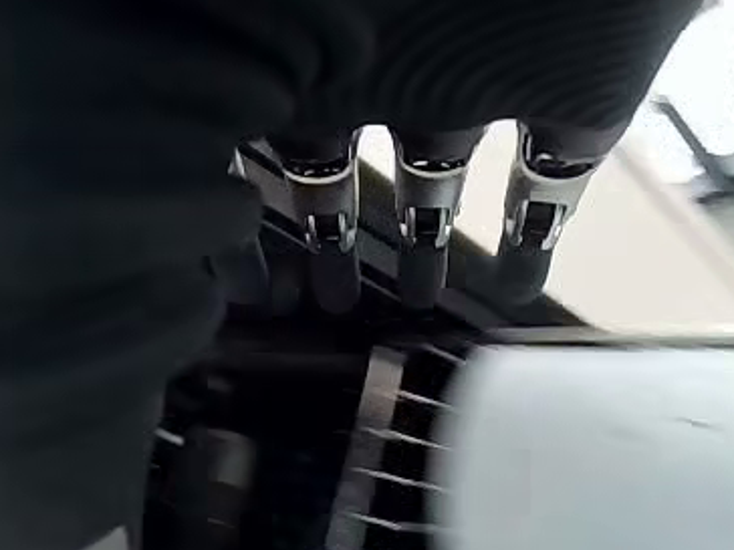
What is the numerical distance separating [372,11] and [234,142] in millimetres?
18

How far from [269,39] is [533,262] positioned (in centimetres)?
11.9

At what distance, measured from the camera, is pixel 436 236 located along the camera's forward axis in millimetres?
164

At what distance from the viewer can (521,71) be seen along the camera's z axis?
7.7cm

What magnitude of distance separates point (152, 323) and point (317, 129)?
0.117 ft

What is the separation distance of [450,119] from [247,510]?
0.13m

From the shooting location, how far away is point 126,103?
4.8cm

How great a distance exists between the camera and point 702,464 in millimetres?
91

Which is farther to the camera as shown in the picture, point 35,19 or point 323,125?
point 323,125

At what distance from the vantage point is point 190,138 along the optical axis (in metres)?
0.05

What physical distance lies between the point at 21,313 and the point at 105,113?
0.02 metres

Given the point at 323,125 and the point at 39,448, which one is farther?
the point at 323,125

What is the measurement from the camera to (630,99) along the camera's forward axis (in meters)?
0.08

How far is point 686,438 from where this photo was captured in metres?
0.09

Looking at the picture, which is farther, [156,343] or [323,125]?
[323,125]

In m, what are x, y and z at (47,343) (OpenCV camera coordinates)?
(-0.025, 0.005, 0.050)

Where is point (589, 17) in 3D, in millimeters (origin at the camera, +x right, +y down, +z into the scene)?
(23, -26, 70)

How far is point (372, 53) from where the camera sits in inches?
2.74

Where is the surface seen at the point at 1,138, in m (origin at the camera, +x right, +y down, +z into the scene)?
(-0.024, -0.009, 0.044)

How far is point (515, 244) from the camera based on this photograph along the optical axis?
15.9 centimetres
